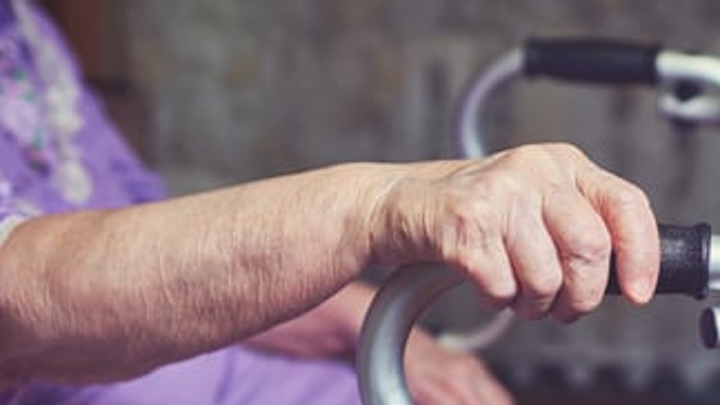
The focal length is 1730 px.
Input: What is the depth value of the black rubber hand grip at [592, 61]? Round it.
Output: 1.4 m
Input: Please tell me whether the spot at pixel [638, 252] or the spot at pixel [65, 139] is farther from the camera.
Output: the spot at pixel [65, 139]
Input: Identify whichever of the spot at pixel [474, 228] and the spot at pixel [23, 101] lies farther from the camera.
Output: the spot at pixel [23, 101]
Input: need distance the spot at pixel [638, 252] to the black rubber hand grip at [592, 61]
Round it.
Output: 0.5 m
Input: How far would I have to move to get from the spot at pixel [23, 101] to the spot at pixel [474, 228] in a straight line? Round it.
Output: 0.6 m
